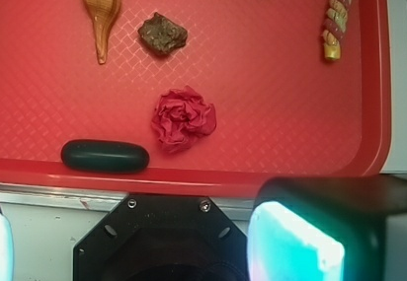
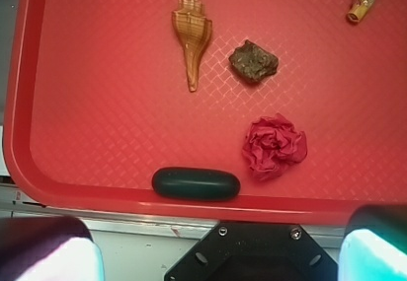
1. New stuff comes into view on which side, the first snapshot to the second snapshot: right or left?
Left
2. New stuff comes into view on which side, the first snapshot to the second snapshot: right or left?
Left
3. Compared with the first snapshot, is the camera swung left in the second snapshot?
Yes
